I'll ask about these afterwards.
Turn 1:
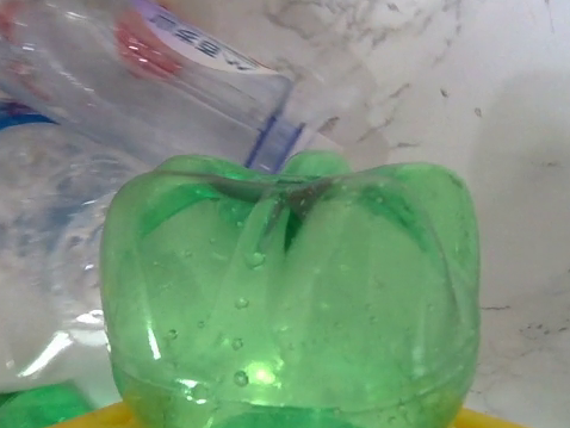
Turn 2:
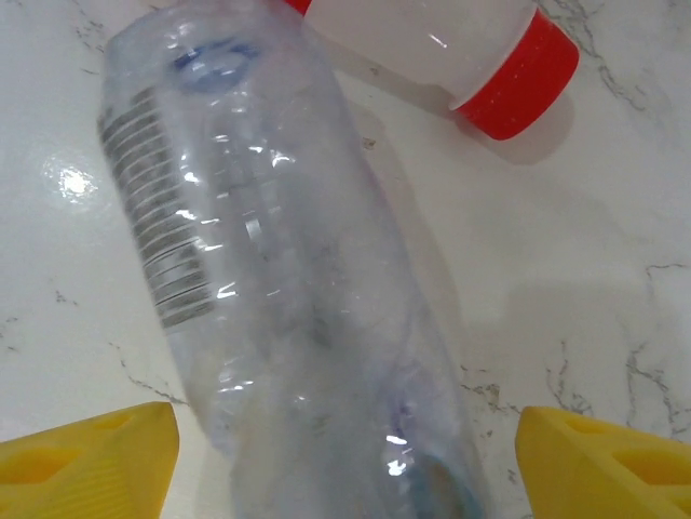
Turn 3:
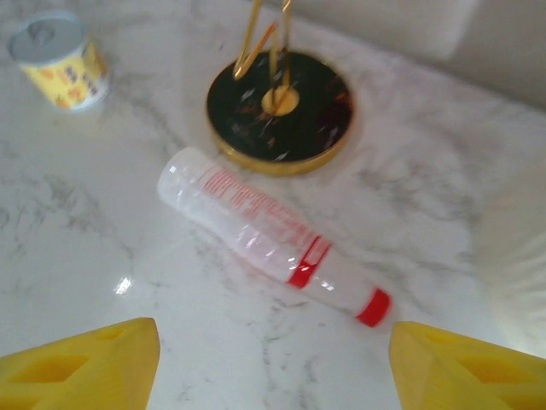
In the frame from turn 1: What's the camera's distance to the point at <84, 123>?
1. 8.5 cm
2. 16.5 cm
2.
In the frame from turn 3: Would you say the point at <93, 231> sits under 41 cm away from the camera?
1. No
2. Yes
2.
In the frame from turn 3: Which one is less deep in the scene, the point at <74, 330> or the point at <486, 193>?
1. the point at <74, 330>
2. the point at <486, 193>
1.
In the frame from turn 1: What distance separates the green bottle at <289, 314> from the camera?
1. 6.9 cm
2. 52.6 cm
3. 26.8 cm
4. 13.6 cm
1.
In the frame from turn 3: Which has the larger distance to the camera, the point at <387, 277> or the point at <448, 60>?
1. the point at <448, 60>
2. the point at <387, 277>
1.
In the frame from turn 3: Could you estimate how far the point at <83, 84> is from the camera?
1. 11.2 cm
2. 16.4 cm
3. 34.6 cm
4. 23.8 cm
3.
